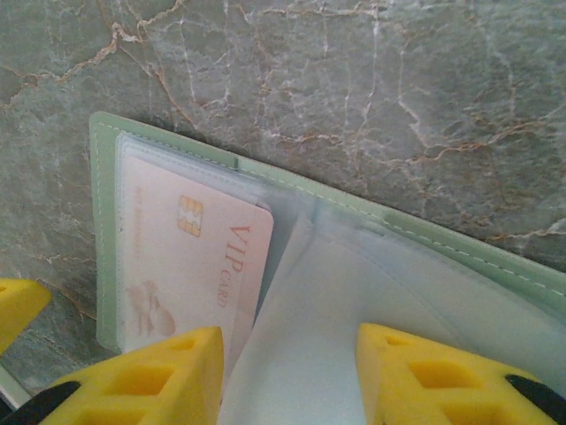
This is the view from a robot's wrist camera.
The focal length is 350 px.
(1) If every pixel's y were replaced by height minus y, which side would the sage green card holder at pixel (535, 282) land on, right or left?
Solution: Right.
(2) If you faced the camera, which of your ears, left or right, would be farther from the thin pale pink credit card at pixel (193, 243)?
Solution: Left.
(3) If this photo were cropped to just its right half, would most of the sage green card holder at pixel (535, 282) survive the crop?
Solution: Yes.
